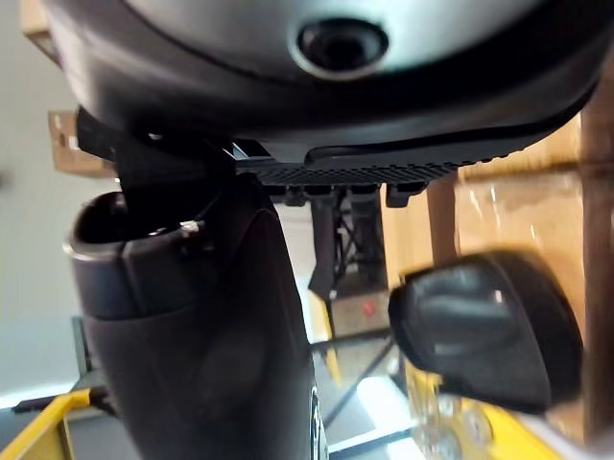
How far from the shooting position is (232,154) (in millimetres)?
66

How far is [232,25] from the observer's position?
0.138 feet

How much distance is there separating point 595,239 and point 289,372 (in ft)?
0.819

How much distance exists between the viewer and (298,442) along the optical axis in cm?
8.0

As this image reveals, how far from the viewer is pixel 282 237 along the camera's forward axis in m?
0.076

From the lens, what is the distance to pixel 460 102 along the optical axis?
0.051 metres

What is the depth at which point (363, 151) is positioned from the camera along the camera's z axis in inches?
2.63

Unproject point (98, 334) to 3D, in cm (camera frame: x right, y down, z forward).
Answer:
(-3.6, 1.7, 4.9)

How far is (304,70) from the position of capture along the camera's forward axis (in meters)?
0.049

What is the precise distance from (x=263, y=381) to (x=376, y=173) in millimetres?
60

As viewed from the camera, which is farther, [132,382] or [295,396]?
[295,396]

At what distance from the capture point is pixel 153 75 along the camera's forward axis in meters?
0.046

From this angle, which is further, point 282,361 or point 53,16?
point 282,361

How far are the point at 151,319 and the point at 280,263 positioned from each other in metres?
0.031

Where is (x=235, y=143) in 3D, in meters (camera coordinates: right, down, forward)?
(-0.016, -0.019, 0.061)

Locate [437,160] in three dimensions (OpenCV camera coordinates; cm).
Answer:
(3.1, -1.9, 7.3)

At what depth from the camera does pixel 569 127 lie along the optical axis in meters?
0.203

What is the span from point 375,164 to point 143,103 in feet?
0.168

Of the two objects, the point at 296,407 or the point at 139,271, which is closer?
the point at 139,271

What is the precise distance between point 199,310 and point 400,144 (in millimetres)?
54
